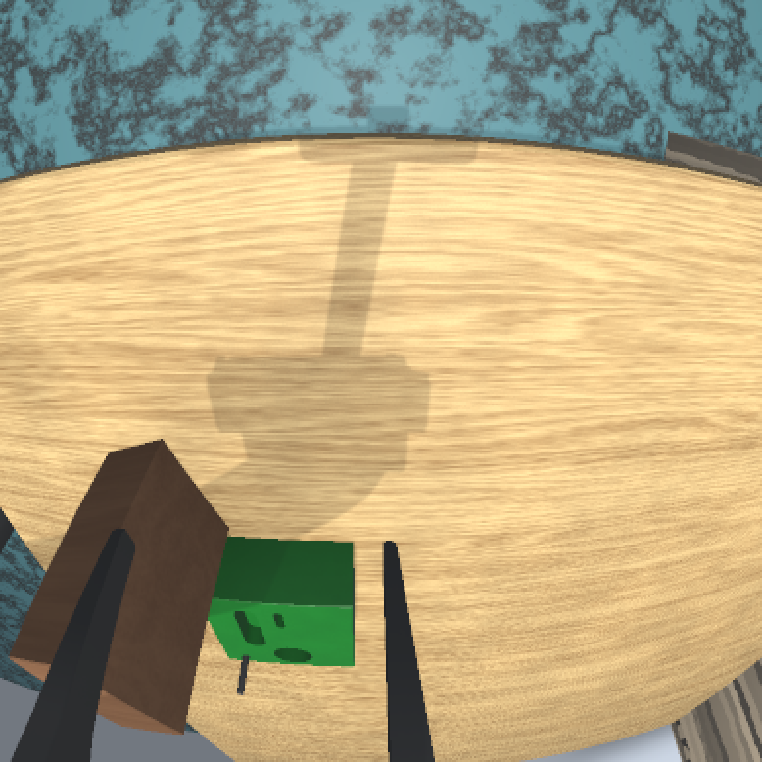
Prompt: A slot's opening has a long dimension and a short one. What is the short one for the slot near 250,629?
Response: Roughly 0.5 inches.

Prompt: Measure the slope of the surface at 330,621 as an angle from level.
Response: Roughly 0°.

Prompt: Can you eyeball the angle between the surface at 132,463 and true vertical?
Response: Roughly 0°.

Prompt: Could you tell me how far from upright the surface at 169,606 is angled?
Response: Roughly 0°.

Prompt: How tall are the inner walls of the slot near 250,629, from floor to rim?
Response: Roughly 0.5 inches.

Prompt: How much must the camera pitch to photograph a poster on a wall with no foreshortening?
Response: Roughly 56°.

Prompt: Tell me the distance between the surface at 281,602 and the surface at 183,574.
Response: Roughly 2.2 inches.

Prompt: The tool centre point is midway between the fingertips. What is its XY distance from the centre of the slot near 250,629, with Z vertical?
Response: Roughly 6.7 inches.

